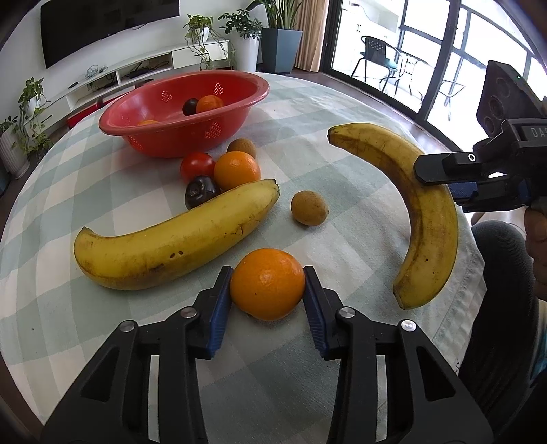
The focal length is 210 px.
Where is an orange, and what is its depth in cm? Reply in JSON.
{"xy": [268, 281], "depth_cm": 9.6}
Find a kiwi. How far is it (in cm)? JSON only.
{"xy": [308, 207], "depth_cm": 14.7}
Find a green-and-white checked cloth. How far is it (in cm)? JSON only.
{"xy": [266, 389], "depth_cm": 9.0}
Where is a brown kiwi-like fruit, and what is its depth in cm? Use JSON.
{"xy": [245, 145], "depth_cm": 17.9}
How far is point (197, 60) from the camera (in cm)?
137.7
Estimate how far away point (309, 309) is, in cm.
9.5
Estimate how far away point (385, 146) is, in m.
0.121
